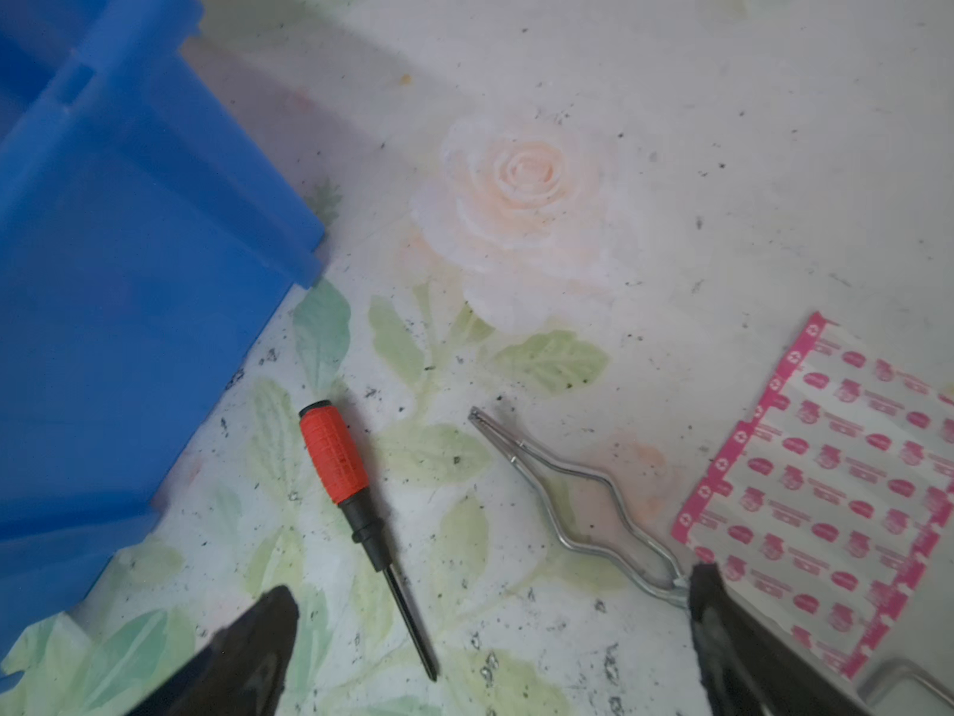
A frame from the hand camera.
How far ahead of your fingertips is the blue bin at x=87, y=279, counting only the way the gripper faces?
about 55 mm

How far ahead of your fingertips is the screwdriver at x=358, y=496, counting only the way the gripper faces?
about 72 mm

How far ahead of your fingertips is the pink-printed bandage sheet at x=829, y=484, counting only the way the gripper faces?
about 70 mm

Tell me if the tool tip is pointed at the screwdriver at x=358, y=496 with no more than 46 mm of miss.
no

Up or down relative to the camera picture to get the arm pointing at the blue bin at x=87, y=279?
up

How far to the side of the end effector does the pink-printed bandage sheet at x=829, y=484 lie?
145 mm right

Is the target, the blue bin at x=87, y=279, left or right of where the fingers are?
left

